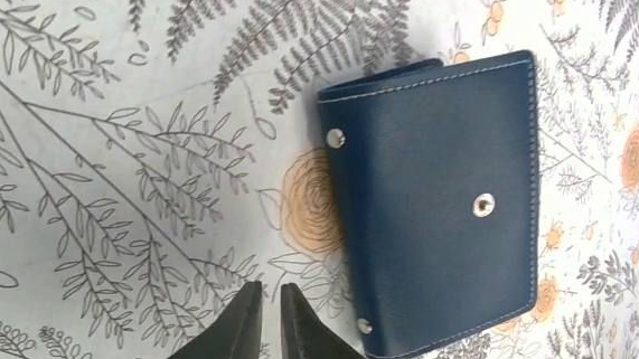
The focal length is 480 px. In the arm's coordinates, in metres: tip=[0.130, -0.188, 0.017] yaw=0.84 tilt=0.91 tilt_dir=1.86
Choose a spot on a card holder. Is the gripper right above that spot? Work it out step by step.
Card holder: at (429, 125)
Where the gripper would land: (245, 284)
Gap right in the picture ~ 0.055 m
Gap up in the picture ~ 0.054 m
Picture right, in the arm's axes = (cos(yaw), sin(yaw)) = (cos(0.84), sin(0.84)) = (0.667, 0.745)
Picture up, in the arm's axes = (-sin(yaw), cos(yaw)) = (-0.745, 0.667)
Move = gap right * picture right + gap up * picture up = 0.055 * (0.667, 0.745) + 0.054 * (-0.745, 0.667) = (-0.004, 0.077) m
Target = tip + move = (0.130, -0.188) + (-0.004, 0.077) = (0.126, -0.111) m
Distance to move = sqrt((-0.004)**2 + 0.077**2) = 0.077 m
Lined up (within 0.02 m)? 0.077 >= 0.02, so no
